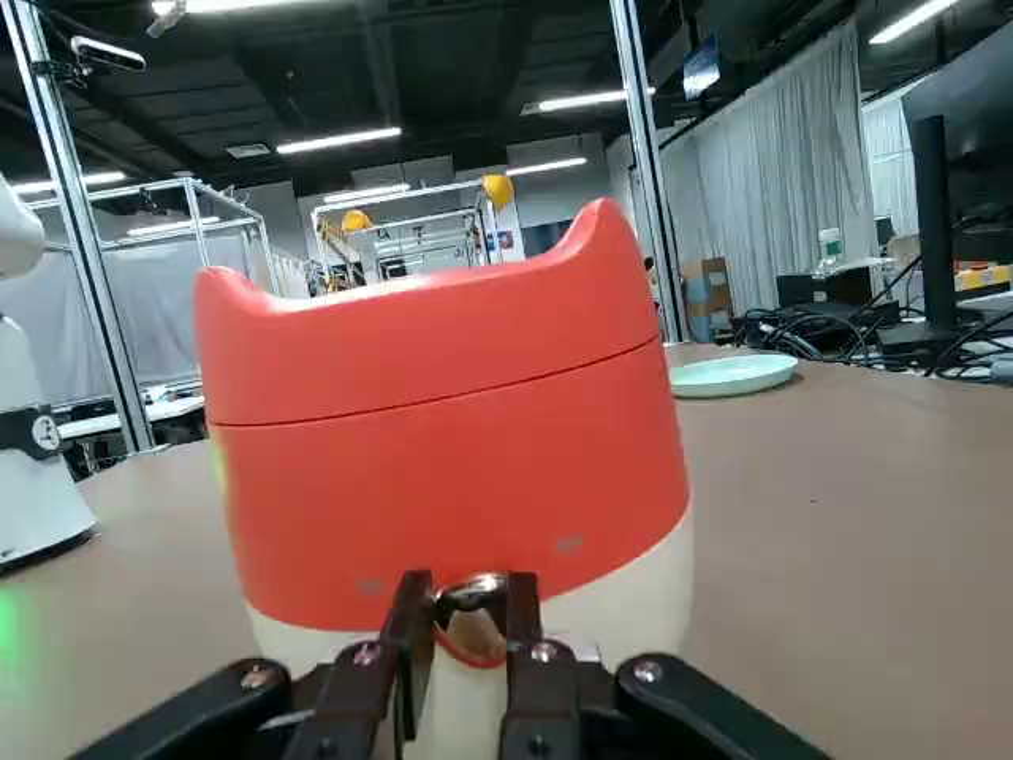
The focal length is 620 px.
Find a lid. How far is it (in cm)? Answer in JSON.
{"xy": [462, 331], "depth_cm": 16.3}
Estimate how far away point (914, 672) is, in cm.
24.0
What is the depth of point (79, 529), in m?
0.64
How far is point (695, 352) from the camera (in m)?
1.18
